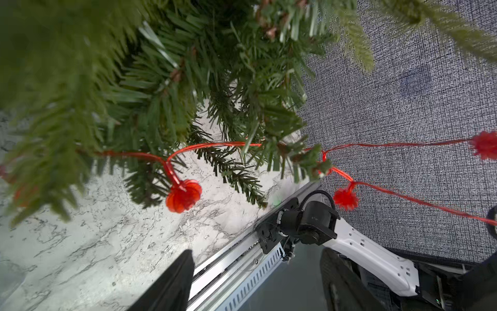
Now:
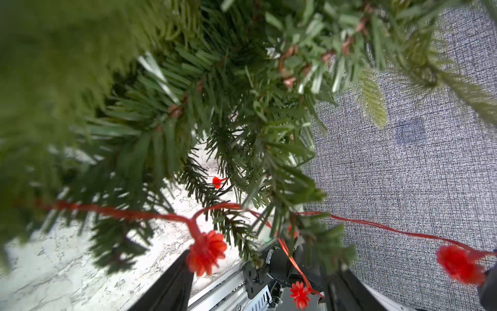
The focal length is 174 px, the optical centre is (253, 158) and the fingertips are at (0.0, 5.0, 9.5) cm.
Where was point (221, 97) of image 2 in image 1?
[215, 59]
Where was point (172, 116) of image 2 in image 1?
[174, 80]
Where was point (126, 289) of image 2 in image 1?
[157, 249]
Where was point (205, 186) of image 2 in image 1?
[212, 149]
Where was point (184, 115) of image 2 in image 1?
[184, 78]
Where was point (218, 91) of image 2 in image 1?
[211, 54]
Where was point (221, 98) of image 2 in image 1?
[215, 60]
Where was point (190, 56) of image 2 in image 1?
[182, 22]
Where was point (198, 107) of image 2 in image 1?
[194, 68]
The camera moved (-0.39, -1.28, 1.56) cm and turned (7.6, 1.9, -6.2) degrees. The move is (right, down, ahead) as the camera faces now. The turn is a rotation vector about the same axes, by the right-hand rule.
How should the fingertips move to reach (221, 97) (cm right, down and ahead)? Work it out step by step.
Same point in image 1: (215, 59)
Lens distortion: small, but non-square pixels can throw off triangulation
Depth ≈ 9.5 cm
Right of the camera ≈ -1.8 cm
Down from the camera ≈ -3.1 cm
Offset = (right, down, depth) − fingertips = (-1.8, -3.1, 9.5) − (0.0, 5.0, 9.5) = (-1.8, -8.1, 0.0) cm
Between the fingers? no
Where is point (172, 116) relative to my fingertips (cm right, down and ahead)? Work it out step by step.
Same point in image 1: (174, 80)
Lens distortion: small, but non-square pixels can throw off triangulation
Depth ≈ 7.9 cm
Right of the camera = (x − centre x) × depth ÷ focal length = (172 − 253) × 7.9 ÷ 174 = -3.7 cm
Down from the camera = (y − centre y) × depth ÷ focal length = (116 − 158) × 7.9 ÷ 174 = -1.9 cm
Offset = (right, down, depth) − fingertips = (-3.7, -1.9, 7.9) − (0.0, 5.0, 9.5) = (-3.7, -6.9, -1.6) cm
Between the fingers? no
